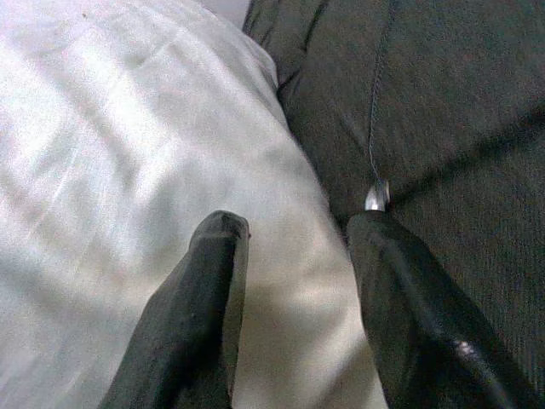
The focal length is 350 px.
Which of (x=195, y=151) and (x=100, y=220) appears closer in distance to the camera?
(x=100, y=220)

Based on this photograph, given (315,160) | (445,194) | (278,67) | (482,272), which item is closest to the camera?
(482,272)

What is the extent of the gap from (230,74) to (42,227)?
160mm

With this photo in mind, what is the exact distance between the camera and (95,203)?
112 millimetres

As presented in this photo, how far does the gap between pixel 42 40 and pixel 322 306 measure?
0.174 m

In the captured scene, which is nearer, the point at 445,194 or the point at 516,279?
the point at 516,279

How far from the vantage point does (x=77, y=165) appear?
0.389 feet

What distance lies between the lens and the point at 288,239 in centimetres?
13.3

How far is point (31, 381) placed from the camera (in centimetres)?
8.3

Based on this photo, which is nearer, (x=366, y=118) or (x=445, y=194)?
(x=445, y=194)

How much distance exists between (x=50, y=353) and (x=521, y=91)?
0.152m

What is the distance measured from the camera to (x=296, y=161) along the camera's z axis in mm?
183

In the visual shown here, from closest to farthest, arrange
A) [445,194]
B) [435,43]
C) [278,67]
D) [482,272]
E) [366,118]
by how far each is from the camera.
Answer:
1. [482,272]
2. [445,194]
3. [435,43]
4. [366,118]
5. [278,67]

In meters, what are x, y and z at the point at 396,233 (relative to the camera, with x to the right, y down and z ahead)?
(0.029, 0.008, 0.081)

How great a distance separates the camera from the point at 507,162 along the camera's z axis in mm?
106

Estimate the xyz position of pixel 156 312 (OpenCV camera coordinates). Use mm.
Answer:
(-21, 20, 62)

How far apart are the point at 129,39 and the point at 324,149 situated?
12.8 centimetres

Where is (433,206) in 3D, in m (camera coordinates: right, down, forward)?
(0.060, 0.002, 0.128)

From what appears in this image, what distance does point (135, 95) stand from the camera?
0.152 metres

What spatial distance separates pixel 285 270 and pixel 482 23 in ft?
0.378

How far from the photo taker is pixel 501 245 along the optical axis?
0.099 meters

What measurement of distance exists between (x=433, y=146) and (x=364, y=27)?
11.4 centimetres

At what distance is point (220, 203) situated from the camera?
12.9cm
